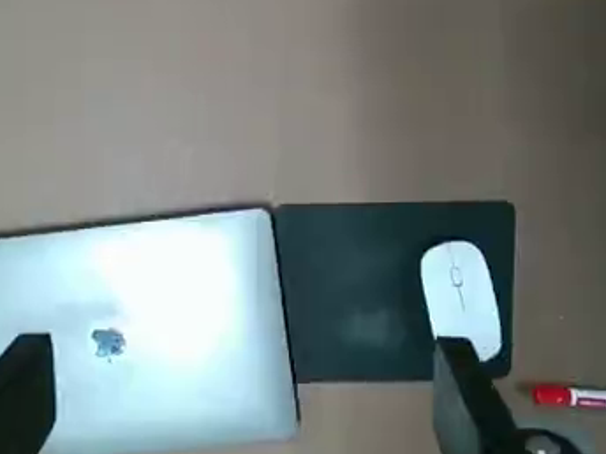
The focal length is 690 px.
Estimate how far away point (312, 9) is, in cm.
56.8
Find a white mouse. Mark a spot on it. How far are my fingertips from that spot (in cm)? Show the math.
Where the fingertips would meet: pixel (248, 349), depth ≈ 15.6 cm
White mouse: pixel (460, 292), depth ≈ 57.1 cm
Ahead = object depth − fingertip depth = 57.1 − 15.6 = 41.5 cm
Right of the fingertips ≈ 15.5 cm
Down from the fingertips ≈ 8.8 cm
Total distance = √(ahead² + right² + down²) = √(41.5² + 15.5² + 8.8²) = 45.2 cm
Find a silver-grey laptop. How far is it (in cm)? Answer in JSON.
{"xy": [162, 319], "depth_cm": 59.5}
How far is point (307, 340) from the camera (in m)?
0.603
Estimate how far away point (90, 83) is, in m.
0.577
